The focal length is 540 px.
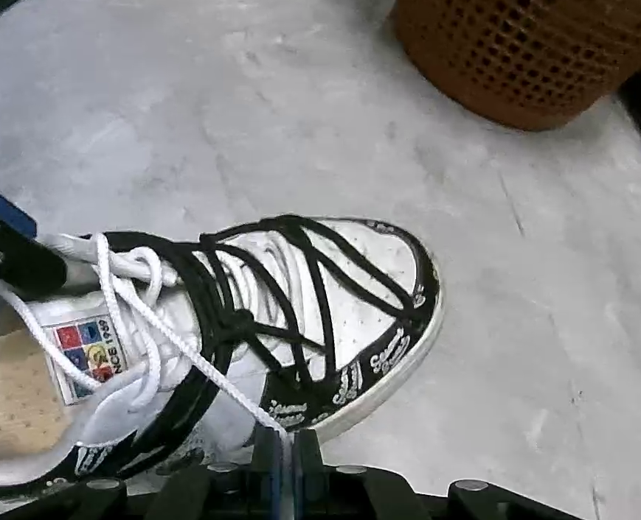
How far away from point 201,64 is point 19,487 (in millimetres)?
309

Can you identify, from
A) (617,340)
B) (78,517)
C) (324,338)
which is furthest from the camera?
(617,340)

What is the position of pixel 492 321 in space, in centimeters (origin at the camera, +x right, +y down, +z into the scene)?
(11.0, 3.8, 33.7)

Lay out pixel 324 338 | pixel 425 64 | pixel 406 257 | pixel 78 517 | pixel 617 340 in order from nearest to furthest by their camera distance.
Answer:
pixel 78 517
pixel 324 338
pixel 406 257
pixel 617 340
pixel 425 64

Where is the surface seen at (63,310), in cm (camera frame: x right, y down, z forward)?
(-10.0, 1.8, 19.7)

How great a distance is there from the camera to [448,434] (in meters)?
0.301

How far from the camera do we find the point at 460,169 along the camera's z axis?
380mm

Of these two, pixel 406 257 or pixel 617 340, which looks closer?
pixel 406 257

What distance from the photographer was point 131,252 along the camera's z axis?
20.5 centimetres

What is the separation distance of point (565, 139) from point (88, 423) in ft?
1.349

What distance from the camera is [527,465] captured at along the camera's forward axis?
30.3 cm

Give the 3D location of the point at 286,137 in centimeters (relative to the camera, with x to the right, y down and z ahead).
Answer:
(-2.2, -8.2, 36.0)

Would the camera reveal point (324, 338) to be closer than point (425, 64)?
Yes

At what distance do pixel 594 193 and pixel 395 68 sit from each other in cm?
18.6

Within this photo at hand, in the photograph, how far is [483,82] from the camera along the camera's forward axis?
0.372 meters

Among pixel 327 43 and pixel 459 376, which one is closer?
pixel 459 376

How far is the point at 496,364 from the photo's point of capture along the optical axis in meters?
0.325

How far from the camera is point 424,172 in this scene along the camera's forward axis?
0.372 metres

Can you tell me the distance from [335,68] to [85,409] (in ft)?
1.022

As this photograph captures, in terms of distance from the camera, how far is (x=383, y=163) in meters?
0.368

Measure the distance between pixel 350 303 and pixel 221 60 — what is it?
0.223m

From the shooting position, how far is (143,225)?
315 millimetres

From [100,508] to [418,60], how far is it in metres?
0.399
